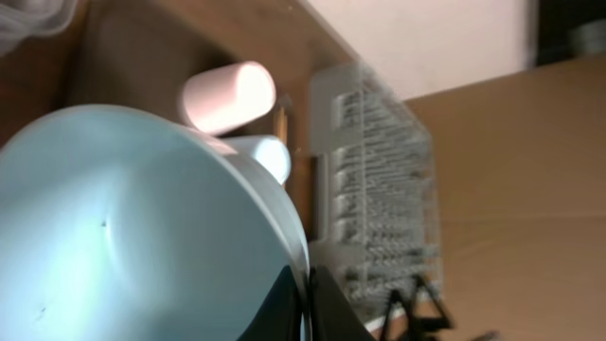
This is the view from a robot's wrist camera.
Input: Let me know the depth of the spot at (125, 232). Answer in inches.
Output: 5.5 inches
Input: Let me know the depth of the spot at (437, 43). Answer in inches.
Output: 29.1 inches
Input: Let me know the depth of the spot at (571, 35). Answer in inches.
Output: 29.0 inches
Input: Let me know the depth of the spot at (558, 142). Answer in inches.
Output: 31.6 inches
Input: Let me know the depth of the spot at (207, 274). Answer in inches.
Output: 5.4 inches
